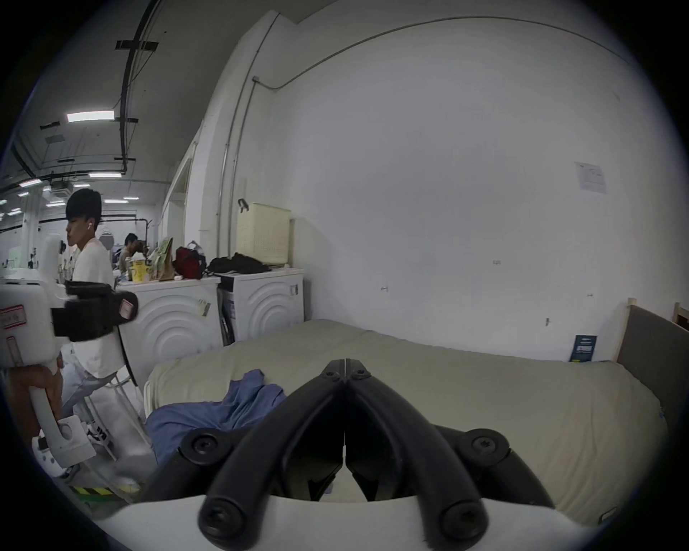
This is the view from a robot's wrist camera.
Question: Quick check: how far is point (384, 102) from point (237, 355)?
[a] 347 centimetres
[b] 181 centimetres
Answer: b

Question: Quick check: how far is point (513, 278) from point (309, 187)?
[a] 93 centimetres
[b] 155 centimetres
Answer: b

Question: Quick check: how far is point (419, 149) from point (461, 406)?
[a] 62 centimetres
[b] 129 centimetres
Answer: b

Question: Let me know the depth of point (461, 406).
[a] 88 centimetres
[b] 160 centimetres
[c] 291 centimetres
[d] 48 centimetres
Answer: d

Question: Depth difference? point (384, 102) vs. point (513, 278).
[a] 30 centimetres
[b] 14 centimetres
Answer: a

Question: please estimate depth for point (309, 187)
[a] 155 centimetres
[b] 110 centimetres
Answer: a

